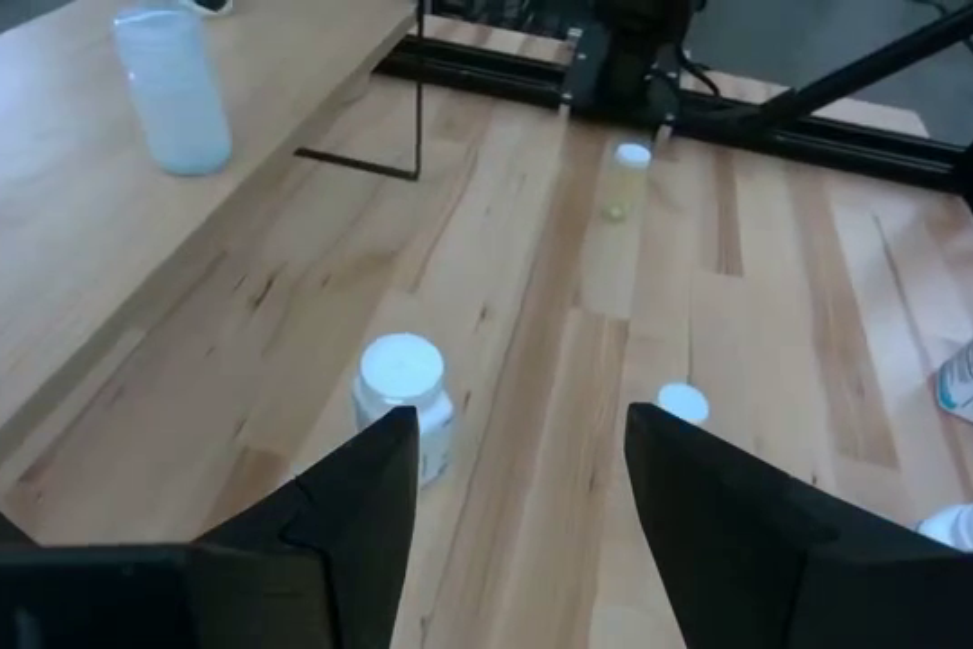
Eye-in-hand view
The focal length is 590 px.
<question>If we only count the gripper's forward direction, how far is the white-capped bottle near column 404, row 390 from the fingertips?</question>
<answer>That'd be 14.4 centimeters.</answer>
<question>how far sideways is the white-capped bottle near column 404, row 390 from the tool tip</question>
<answer>Roughly 4.0 centimeters left.</answer>
